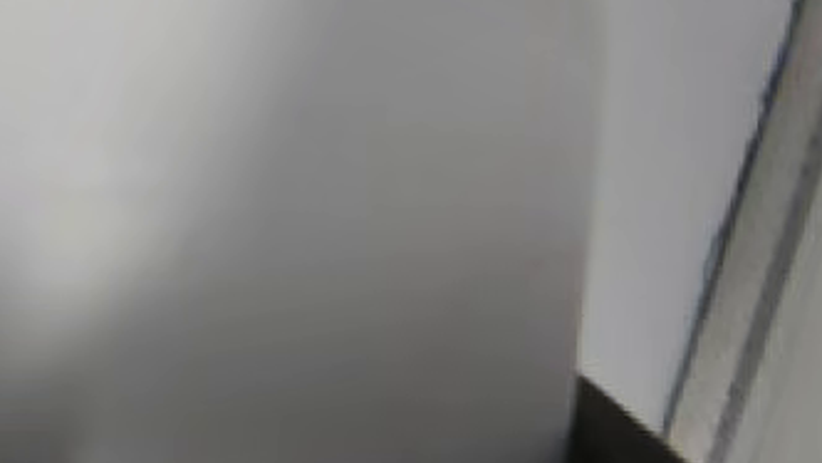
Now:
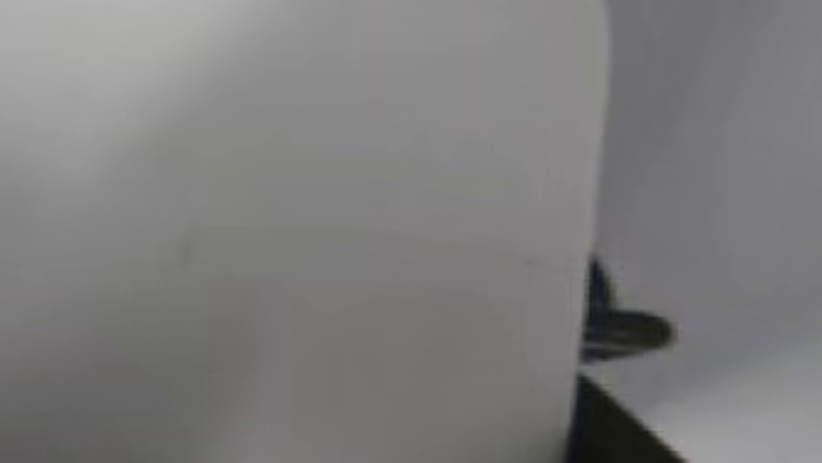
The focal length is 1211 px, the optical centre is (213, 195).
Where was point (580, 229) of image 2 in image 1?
moved
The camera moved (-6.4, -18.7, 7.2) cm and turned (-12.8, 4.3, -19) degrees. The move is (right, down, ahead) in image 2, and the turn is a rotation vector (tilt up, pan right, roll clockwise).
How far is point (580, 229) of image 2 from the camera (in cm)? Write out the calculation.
In image 1: it moved, so can't triangulate
Depth ≈ 9.7 cm
